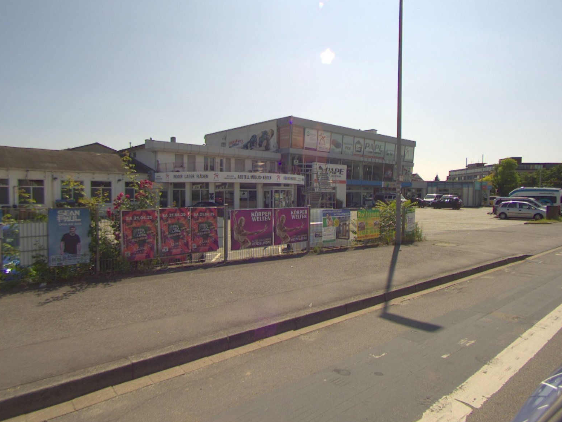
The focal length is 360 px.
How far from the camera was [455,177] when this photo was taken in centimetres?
6913

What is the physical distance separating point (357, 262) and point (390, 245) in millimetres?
3389

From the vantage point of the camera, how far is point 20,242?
16.4ft

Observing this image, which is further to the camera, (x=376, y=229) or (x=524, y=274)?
(x=376, y=229)

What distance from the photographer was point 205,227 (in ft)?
23.3

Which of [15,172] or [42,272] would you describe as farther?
[15,172]

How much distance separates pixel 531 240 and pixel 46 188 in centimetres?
3151

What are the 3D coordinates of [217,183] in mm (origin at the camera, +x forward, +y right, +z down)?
(31533, -5693, -2345)

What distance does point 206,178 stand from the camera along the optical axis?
1196 inches

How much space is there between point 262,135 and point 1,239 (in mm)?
42205

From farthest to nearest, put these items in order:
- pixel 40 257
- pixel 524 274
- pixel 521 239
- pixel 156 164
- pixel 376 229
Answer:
pixel 156 164 > pixel 521 239 > pixel 376 229 > pixel 524 274 > pixel 40 257

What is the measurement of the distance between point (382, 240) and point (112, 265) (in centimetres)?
838

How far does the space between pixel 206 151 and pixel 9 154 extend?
1721 centimetres

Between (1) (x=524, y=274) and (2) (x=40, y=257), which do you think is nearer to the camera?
(2) (x=40, y=257)

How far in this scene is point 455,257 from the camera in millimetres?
9357

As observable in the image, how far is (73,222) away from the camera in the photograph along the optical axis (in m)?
5.49

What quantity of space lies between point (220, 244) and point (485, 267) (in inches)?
248

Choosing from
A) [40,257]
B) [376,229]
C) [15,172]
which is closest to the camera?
[40,257]

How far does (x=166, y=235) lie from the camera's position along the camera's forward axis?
21.3 ft

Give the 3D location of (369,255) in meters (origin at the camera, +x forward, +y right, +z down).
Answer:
(8.88, 2.15, 1.05)

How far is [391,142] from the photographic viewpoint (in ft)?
188

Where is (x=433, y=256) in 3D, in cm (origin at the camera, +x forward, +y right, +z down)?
(945, 392, 112)

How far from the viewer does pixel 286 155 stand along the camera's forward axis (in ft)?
152
